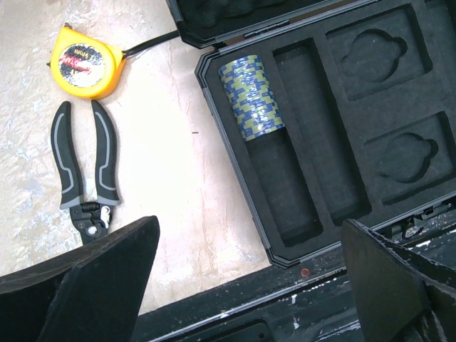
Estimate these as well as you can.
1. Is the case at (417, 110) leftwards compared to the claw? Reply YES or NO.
NO
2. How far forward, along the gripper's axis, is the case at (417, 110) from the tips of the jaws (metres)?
0.161
